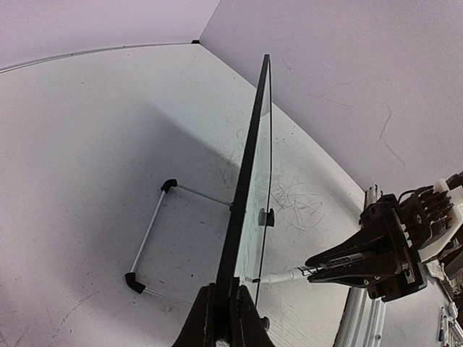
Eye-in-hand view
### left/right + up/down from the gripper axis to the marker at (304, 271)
Move the gripper 6.9 cm to the right and 7.7 cm down.

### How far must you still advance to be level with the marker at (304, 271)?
About 7.6 cm.

